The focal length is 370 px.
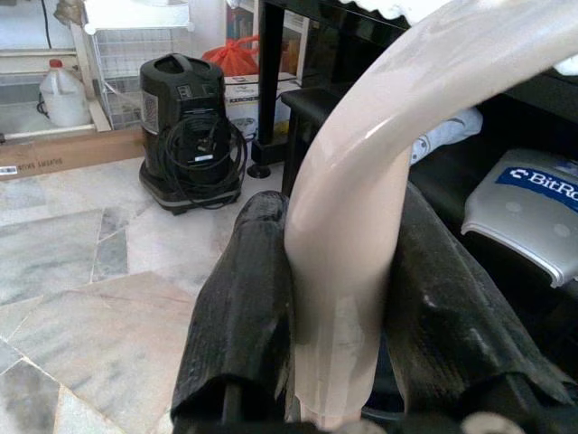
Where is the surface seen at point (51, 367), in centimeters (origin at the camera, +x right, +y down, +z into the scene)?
(-48.2, 31.9, 74.1)

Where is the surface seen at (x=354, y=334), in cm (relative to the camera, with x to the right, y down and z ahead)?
(1.3, 2.5, 7.3)

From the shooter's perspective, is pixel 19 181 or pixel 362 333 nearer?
pixel 362 333

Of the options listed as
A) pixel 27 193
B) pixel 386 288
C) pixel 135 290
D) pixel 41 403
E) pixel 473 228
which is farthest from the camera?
pixel 27 193

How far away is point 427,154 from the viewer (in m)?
0.619

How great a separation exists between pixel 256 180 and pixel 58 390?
2.748ft

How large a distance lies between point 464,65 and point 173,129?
3.172 feet

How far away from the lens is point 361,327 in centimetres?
7.2

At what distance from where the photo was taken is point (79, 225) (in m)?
1.053

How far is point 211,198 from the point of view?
1.114 metres

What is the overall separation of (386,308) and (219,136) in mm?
1008

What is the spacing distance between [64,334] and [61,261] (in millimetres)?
226

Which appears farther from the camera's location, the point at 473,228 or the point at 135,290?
the point at 135,290

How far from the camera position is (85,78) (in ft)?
4.851

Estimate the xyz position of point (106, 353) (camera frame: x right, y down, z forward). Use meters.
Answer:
(-0.389, 0.304, 0.774)

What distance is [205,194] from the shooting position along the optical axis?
3.606 feet

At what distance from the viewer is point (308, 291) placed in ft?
0.223

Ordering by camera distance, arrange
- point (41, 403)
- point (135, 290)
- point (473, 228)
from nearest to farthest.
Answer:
point (473, 228) < point (41, 403) < point (135, 290)

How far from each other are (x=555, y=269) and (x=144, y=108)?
1024mm

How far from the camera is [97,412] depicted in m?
0.687

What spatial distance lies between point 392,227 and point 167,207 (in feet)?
3.595

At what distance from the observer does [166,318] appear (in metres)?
0.853

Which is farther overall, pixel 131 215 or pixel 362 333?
pixel 131 215
